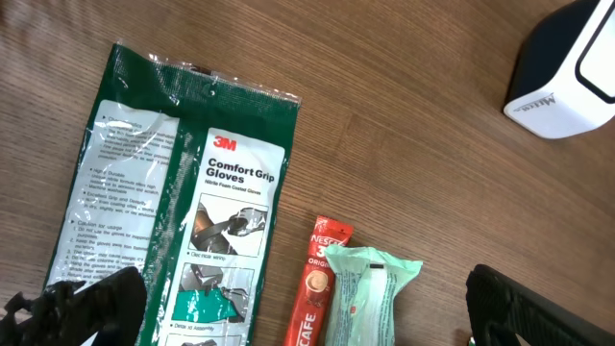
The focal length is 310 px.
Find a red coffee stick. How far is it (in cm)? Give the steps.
Position in the image: (332, 231)
Opposite edges: (301, 280), (332, 290)
Apparent size = sqrt((332 - 301)^2 + (290 - 280)^2) = 33 px
True size: about 2.6 cm
Depth = focal length * true size / apparent size = 310 * 2.6 / 33 = 24.4 cm
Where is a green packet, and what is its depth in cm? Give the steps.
Position in the image: (184, 154)
Opposite edges: (72, 179), (272, 232)
Apparent size = sqrt((272 - 72)^2 + (232 - 179)^2) = 207 px
True size: about 13.4 cm
Depth = focal length * true size / apparent size = 310 * 13.4 / 207 = 20.1 cm
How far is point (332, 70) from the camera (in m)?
0.27
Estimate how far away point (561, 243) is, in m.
0.36
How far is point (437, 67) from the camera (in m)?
0.31
